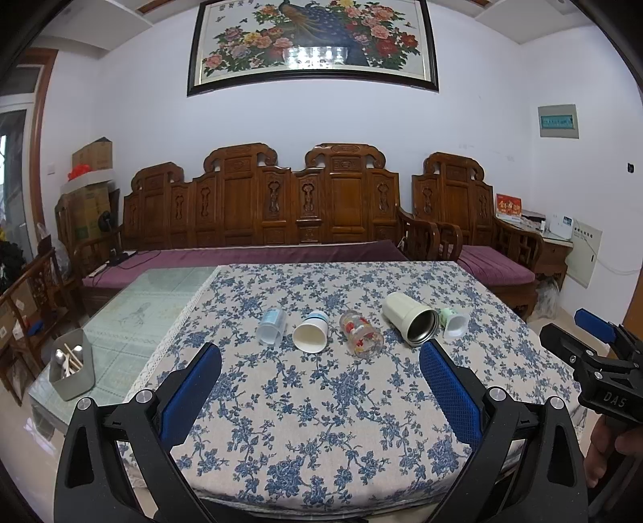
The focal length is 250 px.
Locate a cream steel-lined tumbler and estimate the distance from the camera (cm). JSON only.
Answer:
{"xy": [408, 318], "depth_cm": 48.7}

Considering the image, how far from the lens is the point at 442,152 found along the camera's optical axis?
1.459 meters

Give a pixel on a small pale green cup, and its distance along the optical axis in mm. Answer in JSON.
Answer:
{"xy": [455, 323], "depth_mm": 524}

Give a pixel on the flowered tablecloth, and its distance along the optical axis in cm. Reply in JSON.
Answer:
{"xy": [322, 402], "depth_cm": 38.0}

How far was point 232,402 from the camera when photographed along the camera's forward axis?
0.367 metres

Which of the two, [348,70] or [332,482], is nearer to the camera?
[332,482]

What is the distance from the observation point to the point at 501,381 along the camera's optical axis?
37.1 centimetres

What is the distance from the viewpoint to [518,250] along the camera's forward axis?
1260 mm

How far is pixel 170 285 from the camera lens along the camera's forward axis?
2.600ft

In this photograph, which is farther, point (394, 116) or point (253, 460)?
point (394, 116)

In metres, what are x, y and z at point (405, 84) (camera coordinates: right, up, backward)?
(0.595, 1.337, -1.293)

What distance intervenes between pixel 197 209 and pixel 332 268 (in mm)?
1179

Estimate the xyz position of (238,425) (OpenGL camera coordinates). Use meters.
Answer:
(-0.134, -0.244, -0.328)

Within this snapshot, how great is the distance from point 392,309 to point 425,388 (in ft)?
0.672

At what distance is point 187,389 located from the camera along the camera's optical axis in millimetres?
76

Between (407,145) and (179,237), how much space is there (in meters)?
1.735

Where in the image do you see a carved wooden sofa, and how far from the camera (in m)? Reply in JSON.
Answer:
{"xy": [261, 217], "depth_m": 1.552}

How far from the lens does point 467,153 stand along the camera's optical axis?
1.459 meters

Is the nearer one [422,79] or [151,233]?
[422,79]

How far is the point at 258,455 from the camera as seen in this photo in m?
0.282

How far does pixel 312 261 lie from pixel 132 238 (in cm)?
152.5

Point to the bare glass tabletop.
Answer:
(153, 306)

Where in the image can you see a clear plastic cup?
(272, 326)
